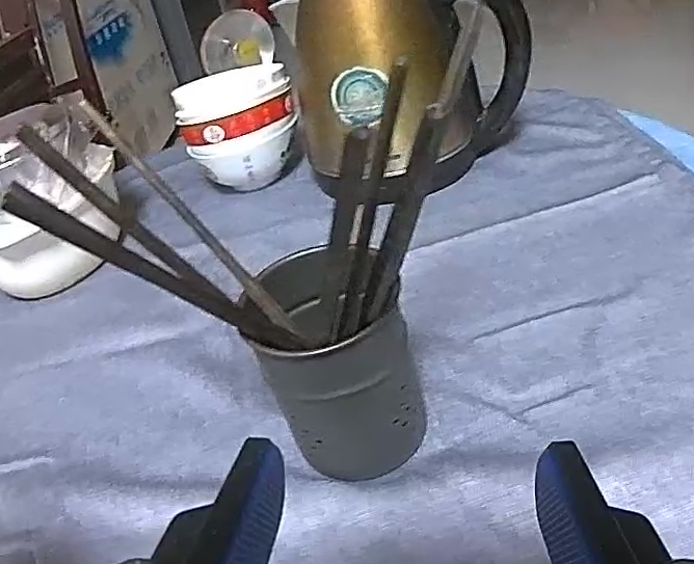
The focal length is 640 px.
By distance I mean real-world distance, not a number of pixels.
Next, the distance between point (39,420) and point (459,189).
The distance is about 39.7 cm.

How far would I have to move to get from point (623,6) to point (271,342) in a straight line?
Looks like 347.1 cm.

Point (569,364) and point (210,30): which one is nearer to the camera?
That would be point (569,364).

